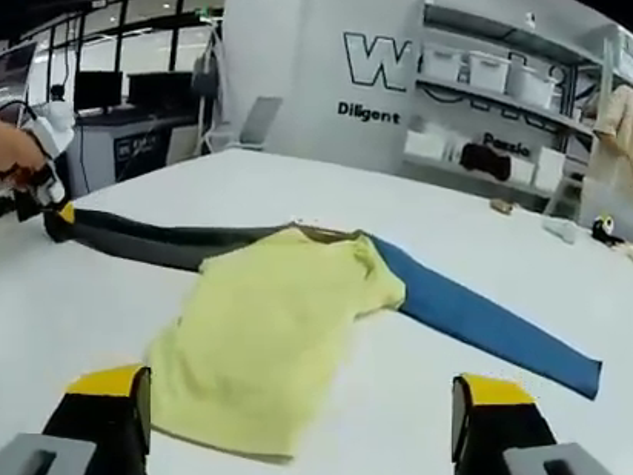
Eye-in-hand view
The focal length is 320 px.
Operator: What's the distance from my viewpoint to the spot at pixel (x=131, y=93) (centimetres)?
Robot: 309.3
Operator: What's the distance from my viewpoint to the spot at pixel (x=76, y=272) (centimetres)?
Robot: 34.8
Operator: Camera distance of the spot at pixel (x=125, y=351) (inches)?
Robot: 10.2
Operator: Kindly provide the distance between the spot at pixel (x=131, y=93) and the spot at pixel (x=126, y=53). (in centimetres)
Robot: 81.1
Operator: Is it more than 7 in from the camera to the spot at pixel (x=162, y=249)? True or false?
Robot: true
